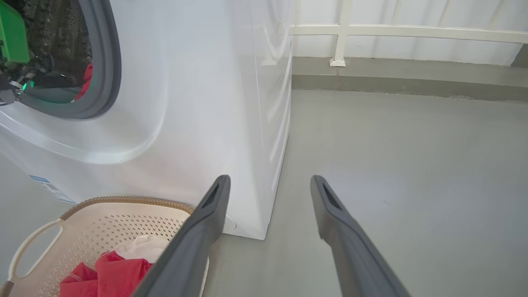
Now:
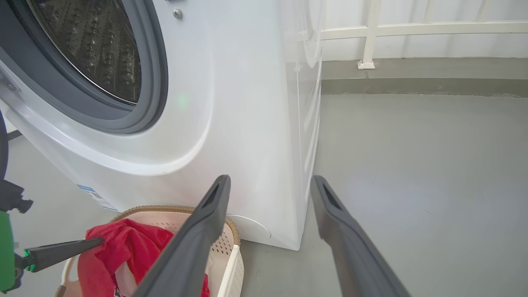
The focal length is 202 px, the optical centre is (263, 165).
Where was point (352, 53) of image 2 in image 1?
[326, 51]
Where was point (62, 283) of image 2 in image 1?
[9, 278]
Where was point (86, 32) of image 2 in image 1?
[39, 8]
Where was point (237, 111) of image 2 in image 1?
[192, 97]
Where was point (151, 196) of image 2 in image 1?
[109, 187]
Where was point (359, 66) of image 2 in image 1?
[331, 63]
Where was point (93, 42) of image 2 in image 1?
[48, 20]
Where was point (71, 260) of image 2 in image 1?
[19, 254]
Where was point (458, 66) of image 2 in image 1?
[420, 68]
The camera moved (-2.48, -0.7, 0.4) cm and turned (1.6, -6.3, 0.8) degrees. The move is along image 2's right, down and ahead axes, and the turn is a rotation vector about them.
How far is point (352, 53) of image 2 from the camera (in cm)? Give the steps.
Match in image 1: (326, 51)
Lens distortion: small
With the camera's turn undone = (326, 51) rotated by (-1.6, 6.3, -0.8) degrees = (348, 53)
Parallax in x = 348 − 352 = -4 px, too small to triangulate
Estimated depth ≈ 104.3 cm
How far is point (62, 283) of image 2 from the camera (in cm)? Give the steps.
Match in image 1: (9, 278)
Lens distortion: too large to triangulate
Estimated depth ≈ 32.4 cm
